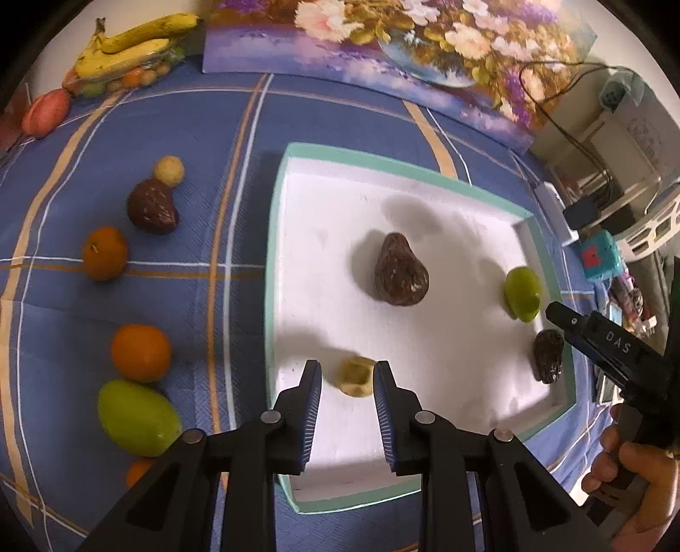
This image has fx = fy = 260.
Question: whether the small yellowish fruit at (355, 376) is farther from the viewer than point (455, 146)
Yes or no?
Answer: No.

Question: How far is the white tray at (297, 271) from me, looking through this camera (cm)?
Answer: 16.3 centimetres.

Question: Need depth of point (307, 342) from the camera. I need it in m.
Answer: 0.151 metres.

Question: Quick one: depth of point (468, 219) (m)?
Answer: 0.236 metres.

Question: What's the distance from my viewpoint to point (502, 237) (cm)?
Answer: 24.9 centimetres.

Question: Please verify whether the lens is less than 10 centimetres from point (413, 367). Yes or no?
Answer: No.

